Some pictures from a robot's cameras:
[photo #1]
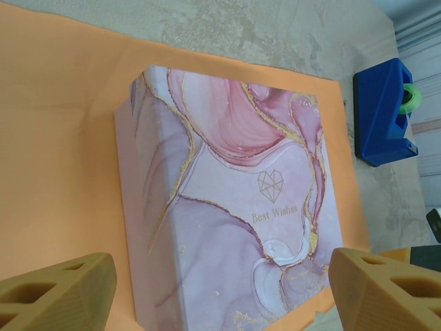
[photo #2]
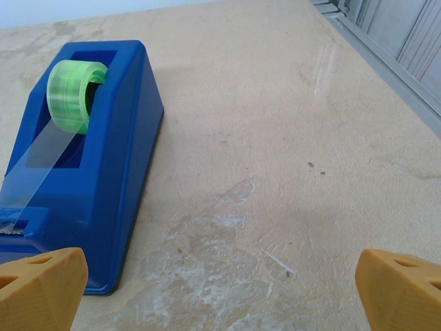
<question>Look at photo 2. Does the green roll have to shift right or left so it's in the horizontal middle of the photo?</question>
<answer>Right</answer>
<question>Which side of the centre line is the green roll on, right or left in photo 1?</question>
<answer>Right</answer>
